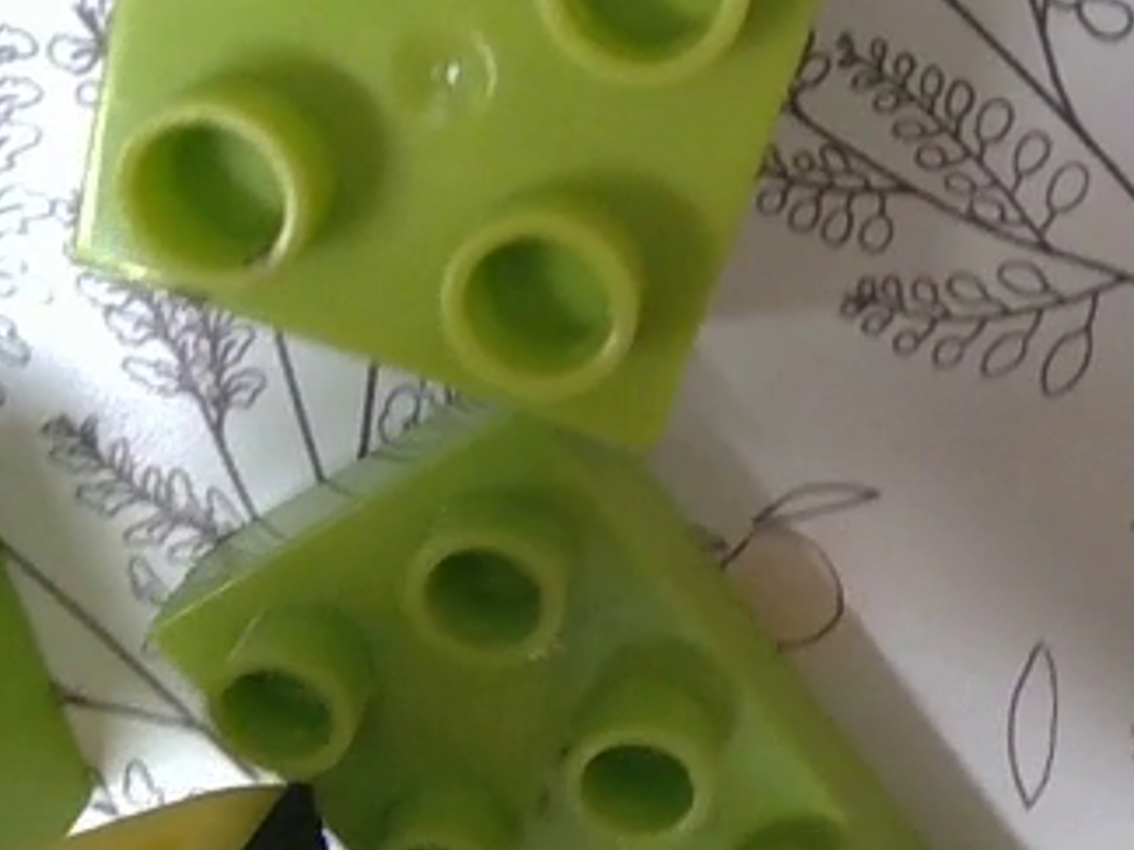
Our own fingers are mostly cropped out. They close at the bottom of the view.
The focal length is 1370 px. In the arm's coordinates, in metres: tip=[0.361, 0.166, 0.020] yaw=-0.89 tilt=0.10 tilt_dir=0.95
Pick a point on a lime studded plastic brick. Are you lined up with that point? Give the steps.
Lime studded plastic brick: at (467, 8)
Where the gripper would land: (748, 844)
Gap right in the picture ≈ -0.012 m
Gap up in the picture ≈ 0.057 m
Picture right, in the arm's axes = (cos(yaw), sin(yaw)) = (cos(-0.89), sin(-0.89)) = (0.629, -0.777)
Picture up, in the arm's axes = (-sin(yaw), cos(yaw)) = (0.777, 0.629)
Move = gap right · picture right + gap up · picture up = -0.012 · (0.629, -0.777) + 0.057 · (0.777, 0.629) = (0.037, 0.045) m
Target = tip + move = (0.361, 0.166) + (0.037, 0.045) = (0.398, 0.211) m
Distance to move = √(0.037² + 0.045²) = 0.058 m
Lined up (within 0.02 m)? 0.058 ≥ 0.02, so no
